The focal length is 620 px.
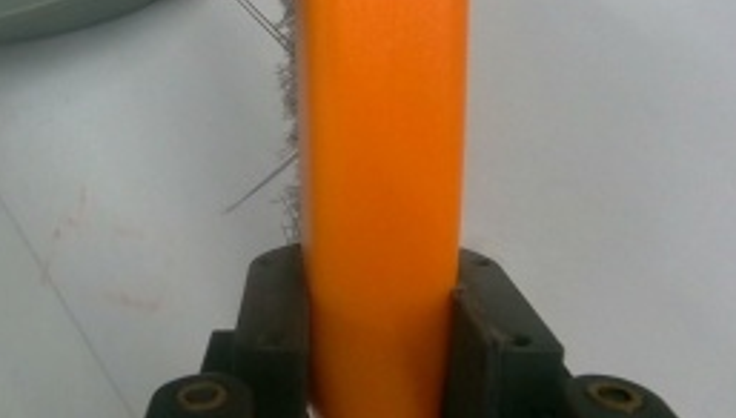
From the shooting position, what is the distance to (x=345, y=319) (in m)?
0.089

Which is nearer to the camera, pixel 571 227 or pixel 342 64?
pixel 342 64

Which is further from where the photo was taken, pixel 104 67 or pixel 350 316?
pixel 104 67

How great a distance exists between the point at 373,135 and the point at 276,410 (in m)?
0.038

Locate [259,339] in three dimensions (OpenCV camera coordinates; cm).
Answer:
(-1.4, 1.6, 7.6)

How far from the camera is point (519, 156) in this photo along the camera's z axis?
20.5cm

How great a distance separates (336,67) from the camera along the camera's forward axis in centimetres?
8.5

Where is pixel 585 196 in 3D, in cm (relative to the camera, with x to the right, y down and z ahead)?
(6.7, -0.4, 20.0)

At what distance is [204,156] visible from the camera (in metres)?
0.209

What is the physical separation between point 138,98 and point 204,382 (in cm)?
17.0

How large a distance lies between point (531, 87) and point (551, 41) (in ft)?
0.062

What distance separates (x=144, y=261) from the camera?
0.196 metres

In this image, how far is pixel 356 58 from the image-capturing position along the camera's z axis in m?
0.084

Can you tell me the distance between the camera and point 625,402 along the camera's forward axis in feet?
0.237

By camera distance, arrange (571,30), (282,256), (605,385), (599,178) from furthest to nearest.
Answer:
(571,30) → (599,178) → (282,256) → (605,385)

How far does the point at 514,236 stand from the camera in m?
0.195

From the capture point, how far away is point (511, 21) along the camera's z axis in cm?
22.4

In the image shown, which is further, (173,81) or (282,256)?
(173,81)

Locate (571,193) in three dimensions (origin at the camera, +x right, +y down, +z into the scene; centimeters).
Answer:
(6.2, -0.4, 20.0)

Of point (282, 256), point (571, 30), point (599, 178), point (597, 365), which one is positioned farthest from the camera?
point (571, 30)

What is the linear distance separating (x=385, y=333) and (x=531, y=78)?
5.87 inches

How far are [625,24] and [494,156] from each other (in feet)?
0.217
